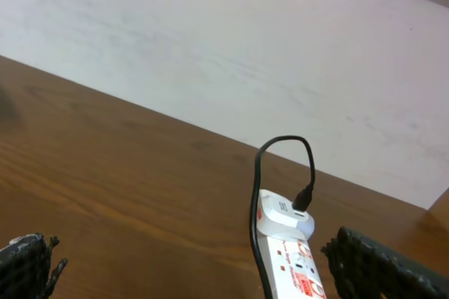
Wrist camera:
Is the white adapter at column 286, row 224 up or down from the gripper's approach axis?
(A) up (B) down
(B) down
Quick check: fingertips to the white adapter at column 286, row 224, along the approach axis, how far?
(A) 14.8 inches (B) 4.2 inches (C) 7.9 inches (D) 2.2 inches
(C) 7.9 inches
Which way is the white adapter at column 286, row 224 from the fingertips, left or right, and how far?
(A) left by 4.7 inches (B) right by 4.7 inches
(B) right by 4.7 inches
